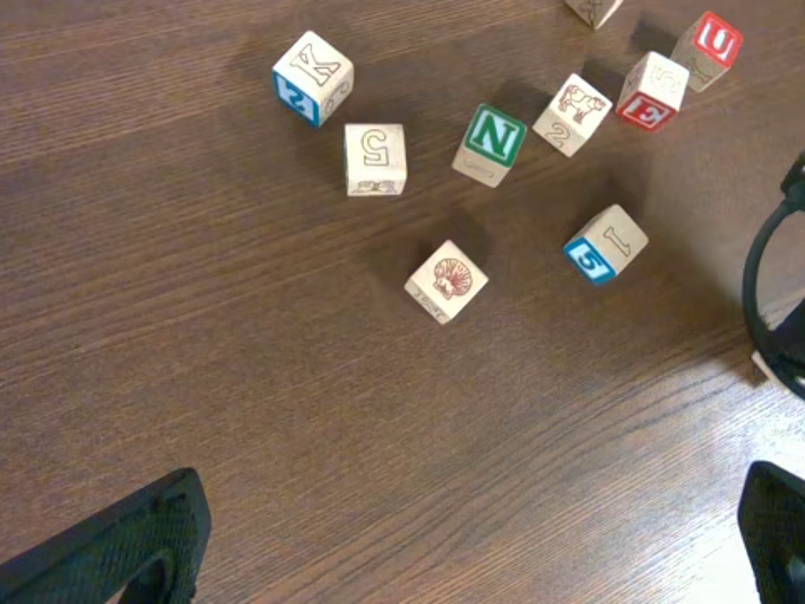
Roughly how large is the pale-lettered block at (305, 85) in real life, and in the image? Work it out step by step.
Actual size ≈ 4.0 cm
Edges: (288, 106), (336, 51)
Size in the image = √((336 − 288)² + (106 − 51)²) = 73 px
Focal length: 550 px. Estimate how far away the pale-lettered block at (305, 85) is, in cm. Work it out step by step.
Depth = focal length × actual size ÷ size in the image = 550 × 4.0 ÷ 73 = 30.1 cm
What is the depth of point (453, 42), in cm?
33.9
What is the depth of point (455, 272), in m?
0.283
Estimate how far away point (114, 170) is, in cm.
28.0
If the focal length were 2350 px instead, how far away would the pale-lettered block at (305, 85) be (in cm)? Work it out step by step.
Depth = focal length × actual size ÷ size in the image = 2350 × 4.0 ÷ 73 = 128.8 cm
